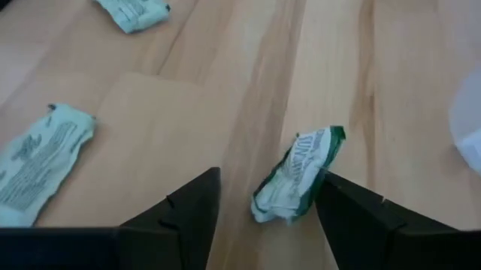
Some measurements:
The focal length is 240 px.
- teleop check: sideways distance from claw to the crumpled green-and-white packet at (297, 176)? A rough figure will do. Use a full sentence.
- To line the gripper up with the crumpled green-and-white packet at (297, 176), it needs to move 0.01 m right.
